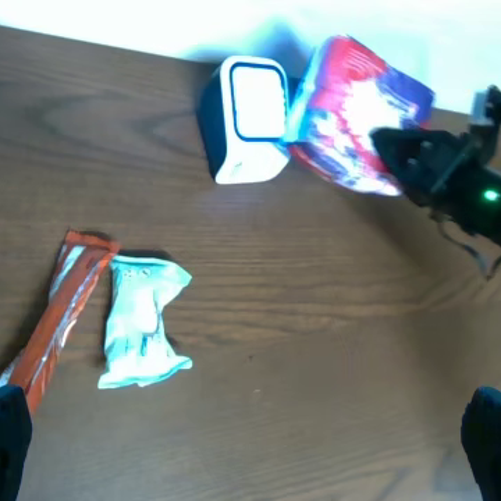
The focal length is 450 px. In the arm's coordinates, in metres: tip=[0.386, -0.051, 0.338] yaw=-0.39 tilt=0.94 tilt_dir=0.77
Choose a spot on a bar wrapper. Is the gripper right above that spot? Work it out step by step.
Bar wrapper: at (358, 96)
Where the gripper would land: (43, 423)
Error right in the picture ≈ 0.219 m
Error up in the picture ≈ 0.300 m
Picture right, in the arm's axes = (cos(yaw), sin(yaw)) = (cos(-0.39), sin(-0.39)) = (0.925, -0.380)
Picture up, in the arm's axes = (-sin(yaw), cos(yaw)) = (0.380, 0.925)
Move = error right * picture right + error up * picture up = 0.219 * (0.925, -0.380) + 0.300 * (0.380, 0.925) = (0.317, 0.194) m
New position = tip + move = (0.386, -0.051) + (0.317, 0.194) = (0.703, 0.143) m
Distance to move = sqrt(0.317^2 + 0.194^2) = 0.372 m
Lined up (within 0.02 m)? 0.372 >= 0.02, so no
